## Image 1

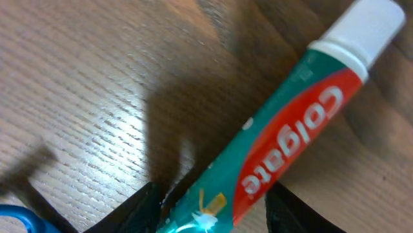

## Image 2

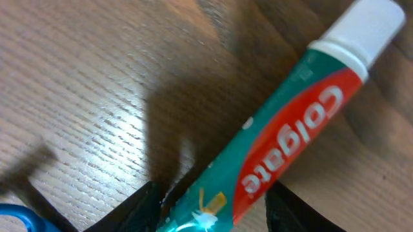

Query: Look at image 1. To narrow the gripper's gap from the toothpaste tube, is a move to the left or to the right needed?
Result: Right.
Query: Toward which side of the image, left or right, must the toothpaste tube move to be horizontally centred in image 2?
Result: Left.
